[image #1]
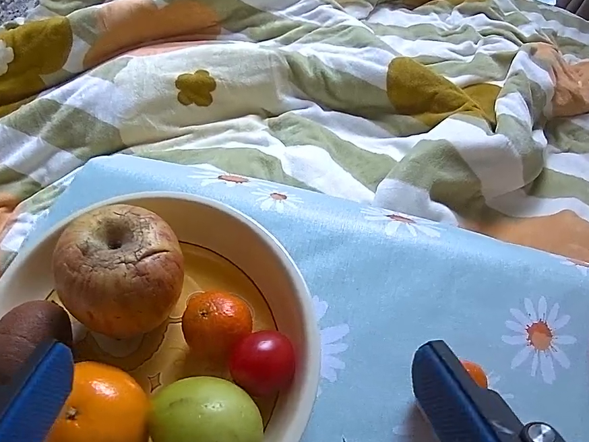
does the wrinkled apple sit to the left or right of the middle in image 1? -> left
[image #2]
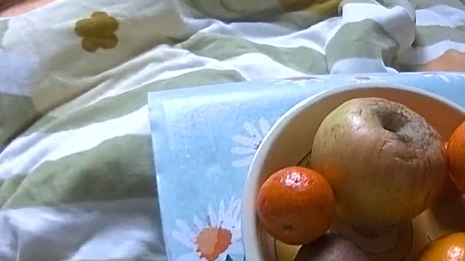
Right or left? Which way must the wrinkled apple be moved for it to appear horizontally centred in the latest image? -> left
